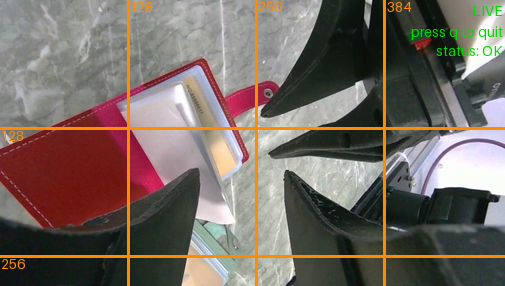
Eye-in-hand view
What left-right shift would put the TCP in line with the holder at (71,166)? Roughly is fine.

Left by 4 in.

